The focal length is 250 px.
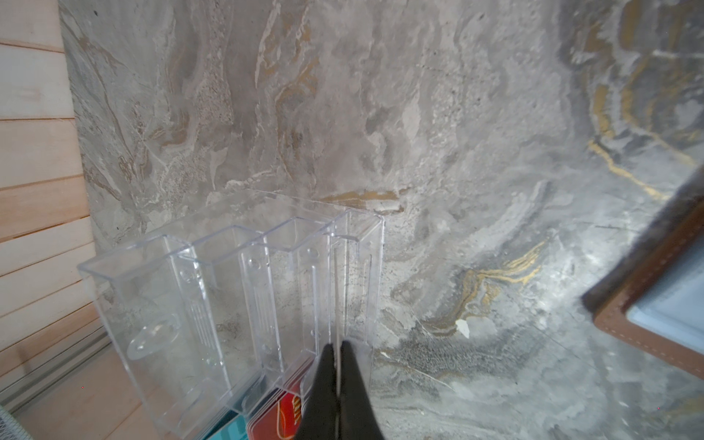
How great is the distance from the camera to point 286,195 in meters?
0.168

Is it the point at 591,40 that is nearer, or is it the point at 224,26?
the point at 591,40

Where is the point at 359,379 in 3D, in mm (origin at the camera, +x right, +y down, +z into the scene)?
(7, 45, 73)

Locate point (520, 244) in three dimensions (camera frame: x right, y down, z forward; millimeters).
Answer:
(90, 13, 119)

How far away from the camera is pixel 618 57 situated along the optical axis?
86mm

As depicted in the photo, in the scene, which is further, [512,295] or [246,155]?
[246,155]

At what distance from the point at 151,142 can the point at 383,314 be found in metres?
0.226

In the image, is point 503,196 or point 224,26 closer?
point 503,196

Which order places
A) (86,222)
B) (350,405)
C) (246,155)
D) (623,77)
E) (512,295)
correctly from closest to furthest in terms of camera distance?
(350,405) < (623,77) < (512,295) < (246,155) < (86,222)

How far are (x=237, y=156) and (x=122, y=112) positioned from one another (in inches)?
4.88

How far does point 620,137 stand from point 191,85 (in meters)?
0.224

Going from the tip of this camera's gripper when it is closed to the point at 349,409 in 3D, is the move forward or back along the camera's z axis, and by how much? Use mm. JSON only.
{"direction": "back", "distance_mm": 32}

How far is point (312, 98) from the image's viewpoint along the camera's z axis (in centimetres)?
13.6

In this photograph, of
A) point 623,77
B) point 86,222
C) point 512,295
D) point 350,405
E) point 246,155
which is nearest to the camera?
point 350,405

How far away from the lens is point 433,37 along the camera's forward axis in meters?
0.105

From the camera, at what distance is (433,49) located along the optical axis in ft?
0.349

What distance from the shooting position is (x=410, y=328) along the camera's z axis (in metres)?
0.165

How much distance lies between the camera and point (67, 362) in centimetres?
43.4

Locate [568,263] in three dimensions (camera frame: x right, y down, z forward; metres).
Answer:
(0.108, 0.020, 0.114)

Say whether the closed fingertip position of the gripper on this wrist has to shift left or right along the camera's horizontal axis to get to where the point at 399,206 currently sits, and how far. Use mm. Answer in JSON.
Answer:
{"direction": "right", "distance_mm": 37}

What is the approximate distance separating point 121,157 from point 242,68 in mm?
173

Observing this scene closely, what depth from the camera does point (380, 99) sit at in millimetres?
122

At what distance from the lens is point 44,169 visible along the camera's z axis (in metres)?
0.279

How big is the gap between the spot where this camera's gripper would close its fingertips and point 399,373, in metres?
0.118

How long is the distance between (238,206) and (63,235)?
330 mm

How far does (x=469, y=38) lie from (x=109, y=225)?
0.386 meters

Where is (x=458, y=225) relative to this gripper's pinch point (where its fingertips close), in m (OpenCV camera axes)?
(0.065, -0.046, 0.034)
